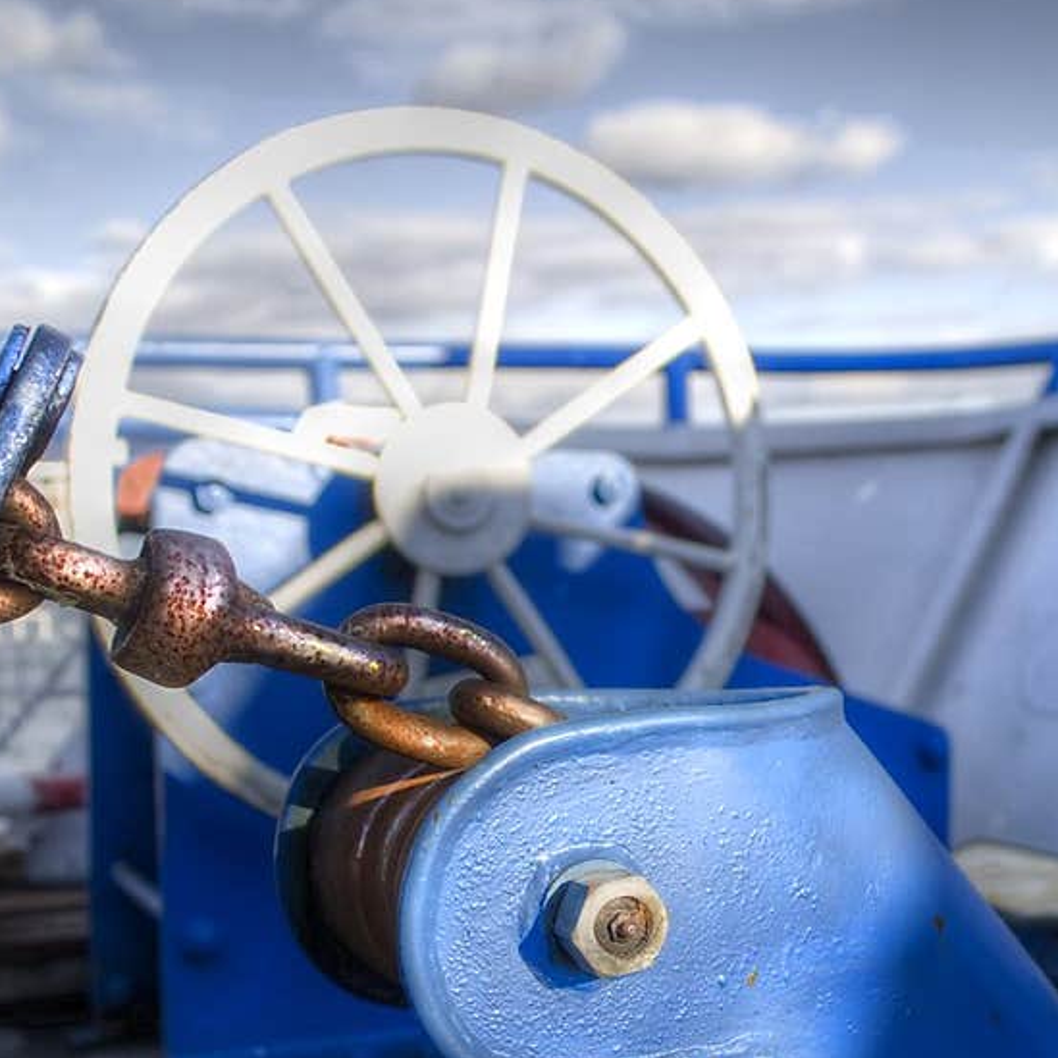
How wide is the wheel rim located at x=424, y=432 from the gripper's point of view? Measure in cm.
approx. 84.6 cm

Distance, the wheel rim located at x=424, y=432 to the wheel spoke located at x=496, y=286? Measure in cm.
approx. 19.4 cm

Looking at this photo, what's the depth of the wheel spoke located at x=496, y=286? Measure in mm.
approx. 2639 mm

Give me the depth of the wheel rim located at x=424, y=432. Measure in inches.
approx. 104.3 in

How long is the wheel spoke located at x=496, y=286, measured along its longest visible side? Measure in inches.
approx. 11.5 in

